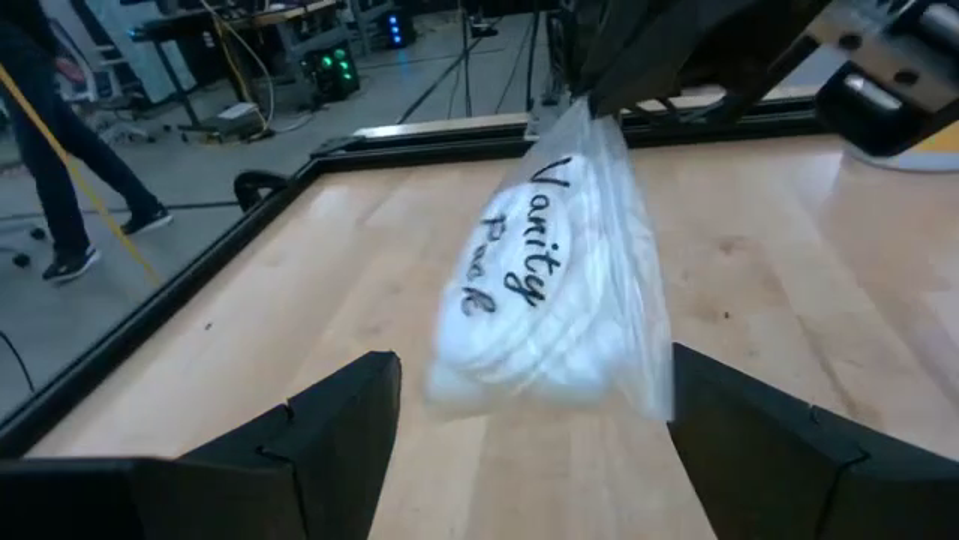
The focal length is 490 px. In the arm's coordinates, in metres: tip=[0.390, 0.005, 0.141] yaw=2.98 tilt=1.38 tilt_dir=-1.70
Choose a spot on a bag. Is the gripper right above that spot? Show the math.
Bag: pixel (553, 285)
Going straight down, the gripper lands at: (528, 359)
Error right in the picture ≈ 0.007 m
Error up in the picture ≈ 0.010 m
Picture right, in the arm's axes = (cos(yaw), sin(yaw)) = (cos(2.98), sin(2.98)) = (-0.987, 0.161)
Picture up, in the arm's axes = (-sin(yaw), cos(yaw)) = (-0.161, -0.987)
Move = error right * picture right + error up * picture up = 0.007 * (-0.987, 0.161) + 0.010 * (-0.161, -0.987) = (-0.009, -0.009) m
Goal = tip + move = (0.390, 0.005) + (-0.009, -0.009) = (0.381, -0.004) m
Length of the move = sqrt((-0.009)^2 + (-0.009)^2) = 0.013 m
Lined up (within 0.02 m)? 0.013 < 0.02, so yes
